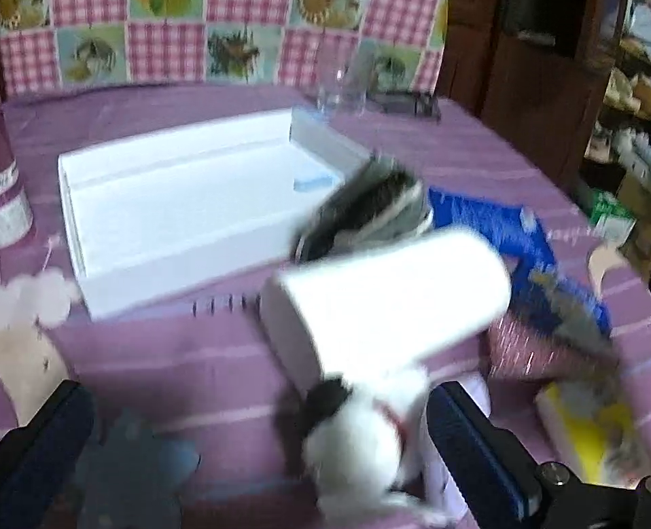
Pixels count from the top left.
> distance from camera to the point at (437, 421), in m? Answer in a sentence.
The point at (437, 421) appears at a camera distance of 0.106 metres.
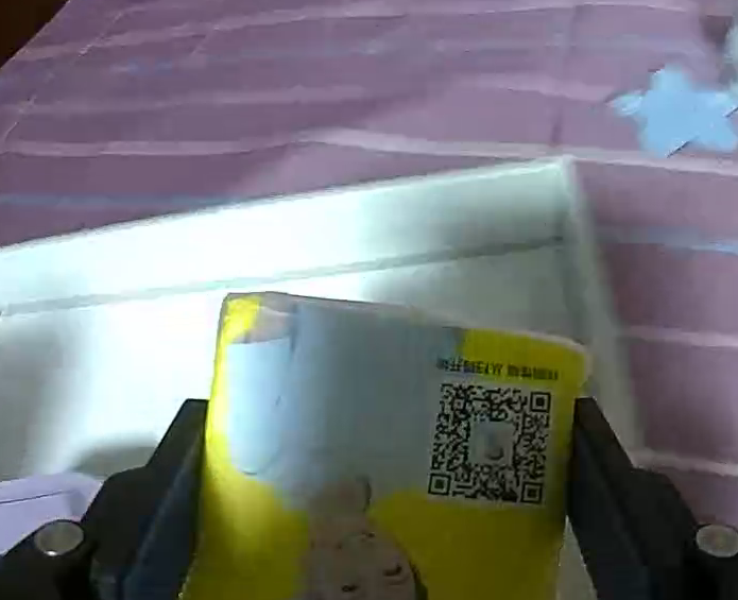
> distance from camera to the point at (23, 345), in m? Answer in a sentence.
The point at (23, 345) appears at a camera distance of 0.269 metres.
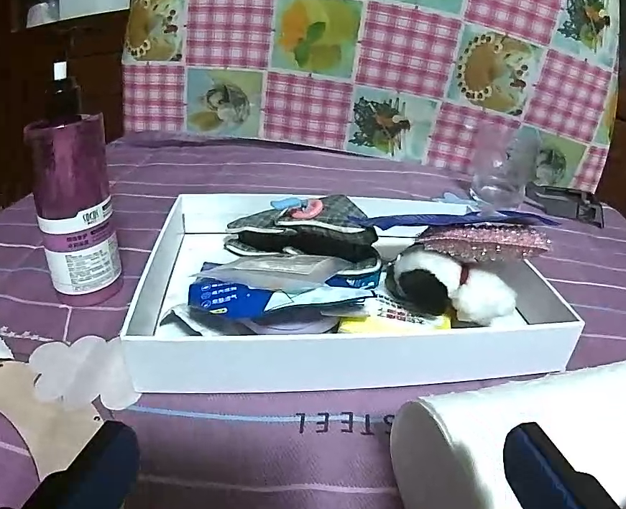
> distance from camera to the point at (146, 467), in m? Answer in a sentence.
The point at (146, 467) appears at a camera distance of 0.178 metres.
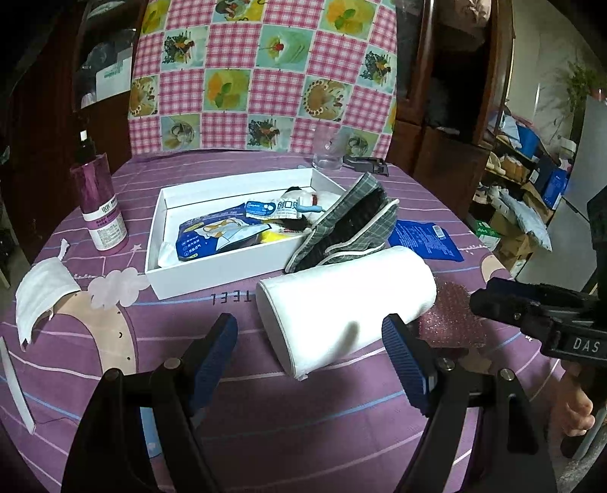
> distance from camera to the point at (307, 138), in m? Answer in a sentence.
The point at (307, 138) appears at a camera distance of 0.584 metres.
